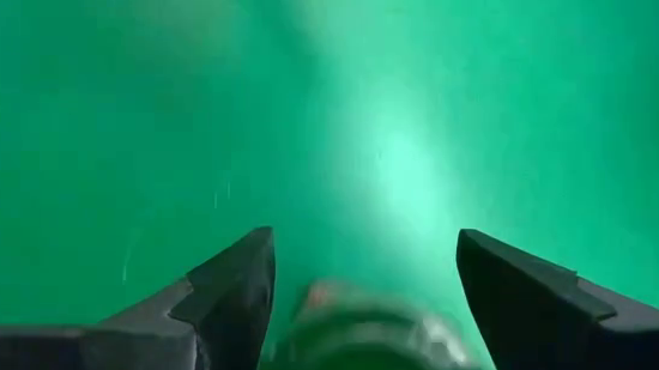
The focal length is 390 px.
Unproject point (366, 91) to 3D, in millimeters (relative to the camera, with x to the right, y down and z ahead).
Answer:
(18, -47, 193)

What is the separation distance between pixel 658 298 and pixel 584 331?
0.504 ft

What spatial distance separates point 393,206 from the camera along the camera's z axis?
7.12 inches

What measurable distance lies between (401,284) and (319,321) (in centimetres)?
4.0

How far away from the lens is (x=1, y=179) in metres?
0.189

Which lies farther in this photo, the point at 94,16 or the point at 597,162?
the point at 94,16

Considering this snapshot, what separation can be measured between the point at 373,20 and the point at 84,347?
199mm

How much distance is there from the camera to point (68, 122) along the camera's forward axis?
194 millimetres

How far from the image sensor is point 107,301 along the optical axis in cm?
17.6

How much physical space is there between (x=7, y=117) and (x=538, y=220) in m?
0.265

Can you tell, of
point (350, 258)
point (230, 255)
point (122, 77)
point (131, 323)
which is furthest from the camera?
point (122, 77)

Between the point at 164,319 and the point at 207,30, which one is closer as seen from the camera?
the point at 164,319

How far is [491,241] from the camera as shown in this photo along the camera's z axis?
95 millimetres

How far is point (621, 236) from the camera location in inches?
6.89

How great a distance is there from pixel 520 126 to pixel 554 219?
47mm

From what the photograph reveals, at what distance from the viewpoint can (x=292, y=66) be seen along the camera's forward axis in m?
0.197

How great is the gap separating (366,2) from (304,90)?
59 mm

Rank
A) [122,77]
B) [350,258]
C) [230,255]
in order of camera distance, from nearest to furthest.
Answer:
[230,255] < [350,258] < [122,77]

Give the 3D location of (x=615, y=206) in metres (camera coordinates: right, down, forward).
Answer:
(0.133, 0.010, 0.178)

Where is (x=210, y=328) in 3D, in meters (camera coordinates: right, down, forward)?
(-0.019, 0.023, 0.063)

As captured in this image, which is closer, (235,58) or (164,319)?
(164,319)

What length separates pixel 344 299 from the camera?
172 millimetres

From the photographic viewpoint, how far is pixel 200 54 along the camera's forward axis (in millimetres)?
199
